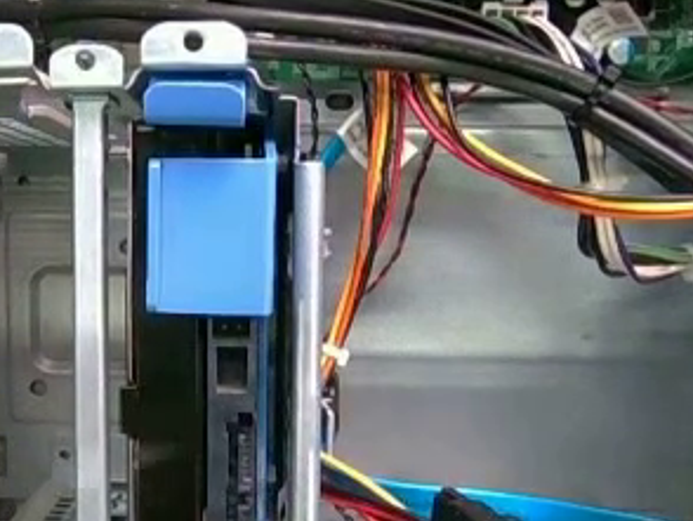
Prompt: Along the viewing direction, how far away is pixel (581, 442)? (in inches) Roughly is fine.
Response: I'd say 13 in.

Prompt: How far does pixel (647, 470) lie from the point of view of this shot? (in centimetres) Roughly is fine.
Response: 33 cm.

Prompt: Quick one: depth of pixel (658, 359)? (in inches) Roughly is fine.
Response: Pixel (658, 359) sits about 13 in away.

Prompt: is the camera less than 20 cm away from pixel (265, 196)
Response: yes

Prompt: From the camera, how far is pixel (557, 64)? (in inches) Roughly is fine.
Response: Depth: 9 in.

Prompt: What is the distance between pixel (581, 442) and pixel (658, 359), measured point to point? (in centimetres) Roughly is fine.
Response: approx 4 cm

